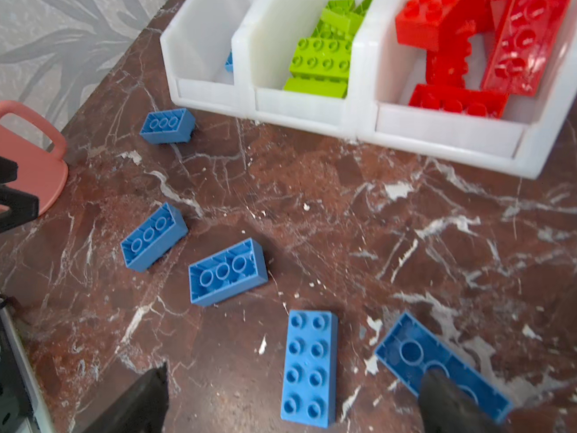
Q1. Given the upside-down brick seen at <409, 348> and the spot at <300, 182>, return the one closer to the camera.
A1. Should be the upside-down brick seen at <409, 348>.

Q2. The spot at <162, 301> vs the spot at <471, 183>: how much deeper into the scene is the first (centimeters)?
A2. About 6.9 cm further away.

Q3. What's the depth to the studs-up brick seen at <309, 386> (centimeters)?
A3. It's about 19.5 cm away.

Q4. Ranking the spot at <567, 317> and the spot at <555, 169> by distance from the camera, which comes out farther?
A4. The more distant is the spot at <555, 169>.

Q5. What distance is the spot at <97, 295> from the camera at (centimeters)?
A5. About 32.8 cm from the camera.

